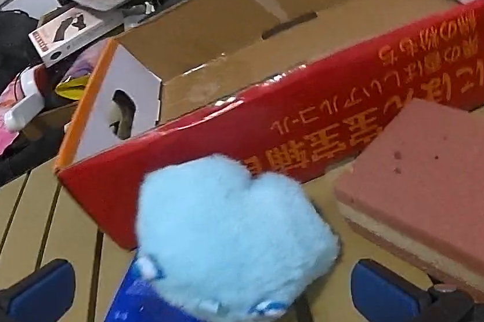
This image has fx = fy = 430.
When the pink sponge and the fluffy light-blue plush are slid together sideways, which edge of the pink sponge makes contact, right or left?
A. right
B. left
Answer: B.
To reach the open red cardboard box at (x=334, y=123) from the image centre, should the gripper move away from or towards the image's right edge?
A. away from
B. towards
Answer: B.
If x runs from the photo's left edge rightward, is the fluffy light-blue plush's x minus the pink sponge's x negative?
A. yes
B. no
Answer: A.
